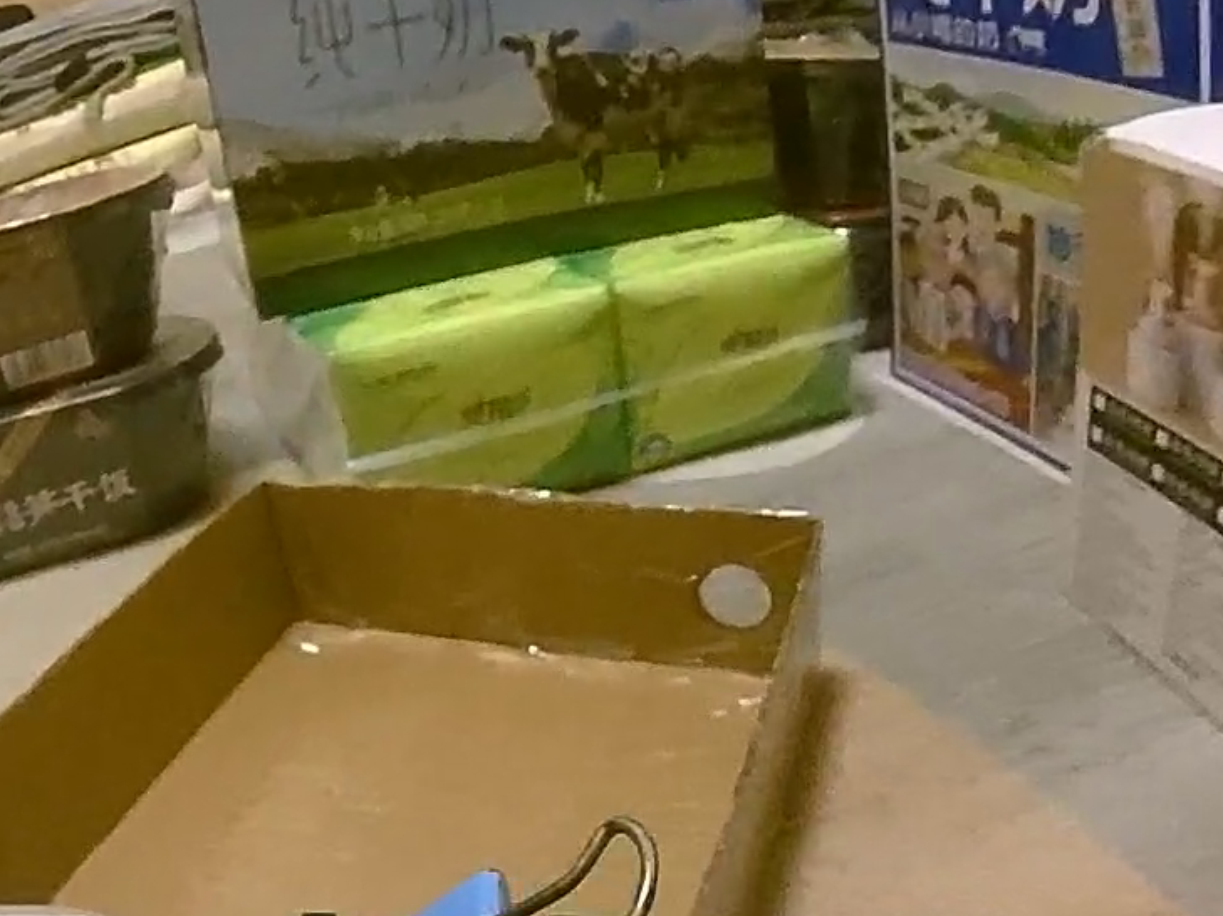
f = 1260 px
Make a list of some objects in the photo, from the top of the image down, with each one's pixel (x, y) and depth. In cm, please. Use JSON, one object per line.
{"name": "green tissue pack", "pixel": [740, 333], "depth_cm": 56.2}
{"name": "green tissue pack", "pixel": [507, 374], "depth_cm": 53.3}

